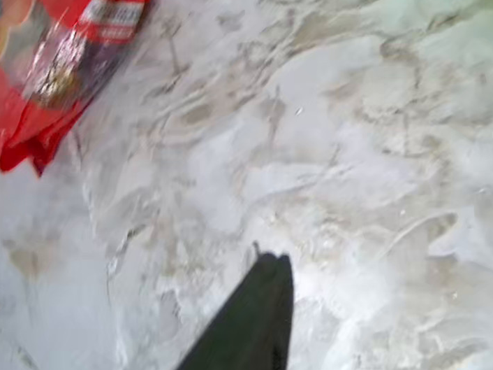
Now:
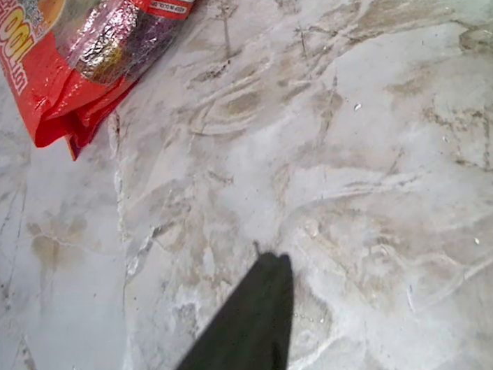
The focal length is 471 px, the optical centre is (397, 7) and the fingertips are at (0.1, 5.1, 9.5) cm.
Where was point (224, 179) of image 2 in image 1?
[187, 182]
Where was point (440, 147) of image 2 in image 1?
[369, 141]
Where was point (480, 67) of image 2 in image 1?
[398, 72]
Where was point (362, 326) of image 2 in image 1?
[317, 288]
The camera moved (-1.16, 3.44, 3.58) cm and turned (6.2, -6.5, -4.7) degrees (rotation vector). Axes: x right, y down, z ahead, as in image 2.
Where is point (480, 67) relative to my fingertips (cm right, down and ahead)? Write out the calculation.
Match in image 1: (398, 72)
Lens distortion: small
With the camera's turn undone = (398, 72) rotated by (-6.2, 6.5, 4.7) degrees = (445, 128)
Parallax in y = 128 - 67 = 61 px
Pixels from centre = 128 - 7 = 121 px
Depth = (focal length · move down - pixels from centre · move ahead) / parallax = (471 · 3.44 - 121 · 3.58) / 61 = (1620.24 - 433.18) / 61 = 1187.06 / 61 = 19.5 cm
Right of the camera ≈ 3.5 cm
Down from the camera ≈ 2.3 cm
Offset = (right, down, depth) - fingertips = (3.5, 2.3, 19.5) - (0.1, 5.1, 9.5) = (3.4, -2.8, 10.0) cm
Between the fingers? no
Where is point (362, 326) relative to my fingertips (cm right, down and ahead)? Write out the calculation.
Match in image 1: (317, 288)
Lens distortion: small, but non-square pixels can throw off triangulation
Depth ≈ 19.0 cm
Right of the camera ≈ -1.4 cm
Down from the camera ≈ 12.0 cm
Offset = (right, down, depth) - fingertips = (-1.4, 12.0, 19.0) - (0.1, 5.1, 9.5) = (-1.5, 6.9, 9.5) cm
Between the fingers? no
